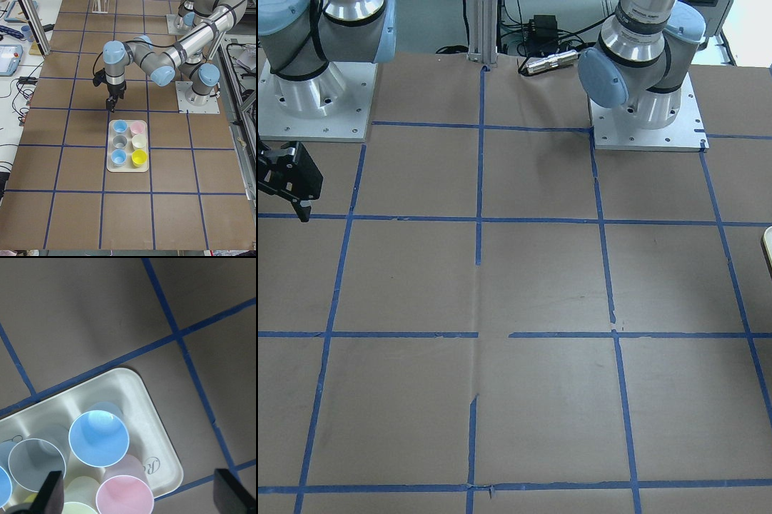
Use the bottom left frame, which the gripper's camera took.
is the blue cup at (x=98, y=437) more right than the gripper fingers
nope
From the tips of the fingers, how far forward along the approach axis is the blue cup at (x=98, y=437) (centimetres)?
21.8 centimetres
